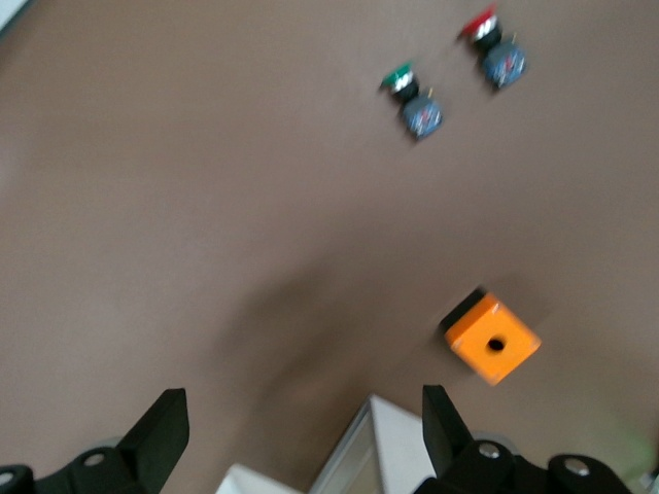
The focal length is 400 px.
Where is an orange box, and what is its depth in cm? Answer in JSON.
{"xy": [493, 345], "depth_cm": 47.7}
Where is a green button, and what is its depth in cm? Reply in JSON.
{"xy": [412, 98], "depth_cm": 44.7}
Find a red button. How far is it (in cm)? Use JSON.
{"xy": [480, 22], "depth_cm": 41.9}
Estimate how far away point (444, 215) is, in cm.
49.7
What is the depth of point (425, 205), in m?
0.494
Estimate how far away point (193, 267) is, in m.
0.524
